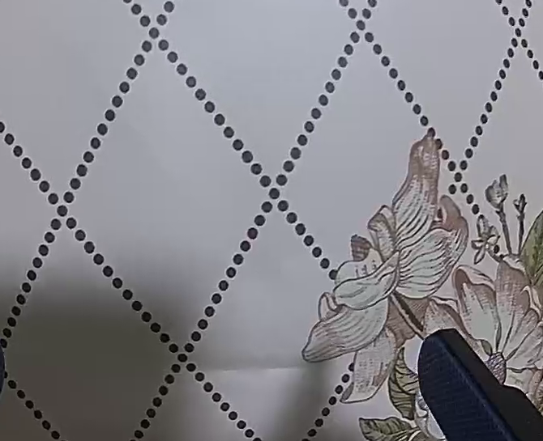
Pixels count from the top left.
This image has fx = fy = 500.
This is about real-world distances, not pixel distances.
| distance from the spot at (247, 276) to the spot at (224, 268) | 0.9 cm |
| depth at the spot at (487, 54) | 18.0 cm |
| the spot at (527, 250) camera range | 19.9 cm |
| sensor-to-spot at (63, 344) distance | 16.6 cm |
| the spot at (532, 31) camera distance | 18.2 cm |
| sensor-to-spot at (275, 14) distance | 16.2 cm |
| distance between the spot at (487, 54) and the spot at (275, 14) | 8.8 cm |
